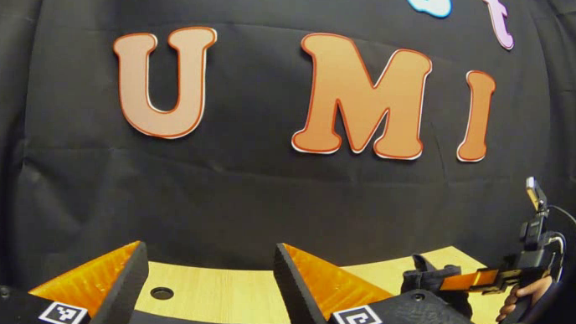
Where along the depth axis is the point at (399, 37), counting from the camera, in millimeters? Roughly 610 millimeters.
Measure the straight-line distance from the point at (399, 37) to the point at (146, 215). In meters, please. Approximately 0.88 meters.
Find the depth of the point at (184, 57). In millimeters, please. Around 559 millimeters.
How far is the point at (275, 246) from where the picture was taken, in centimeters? I'd estimate 69 centimeters.
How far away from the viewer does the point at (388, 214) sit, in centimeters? That's 72 centimeters.
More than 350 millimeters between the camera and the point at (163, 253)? yep
